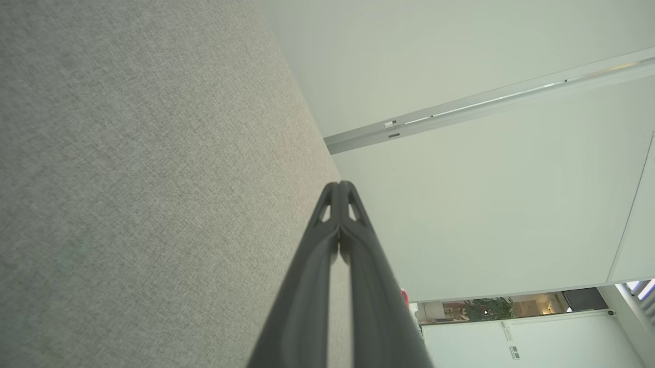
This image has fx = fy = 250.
| the surface at x=497, y=37 range from camera | 593 mm. |
| the surface at x=477, y=47 z distance from camera | 614 mm. |
| measured depth of the surface at x=162, y=102 | 171 mm. |
